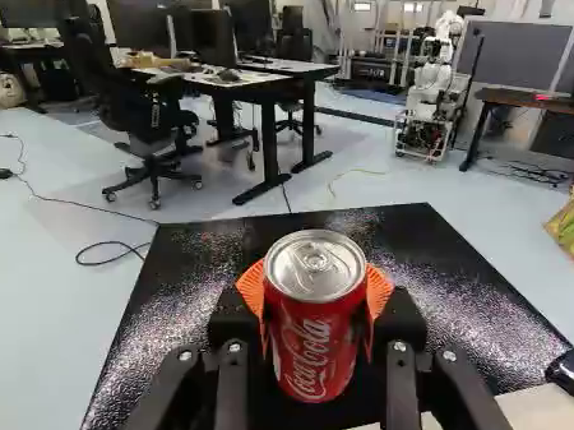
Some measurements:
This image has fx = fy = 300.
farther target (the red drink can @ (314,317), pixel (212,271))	pixel (212,271)
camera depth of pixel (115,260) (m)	1.64
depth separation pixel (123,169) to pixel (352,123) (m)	1.37
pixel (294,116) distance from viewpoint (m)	3.75
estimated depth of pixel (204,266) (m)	0.43
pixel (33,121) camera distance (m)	3.80
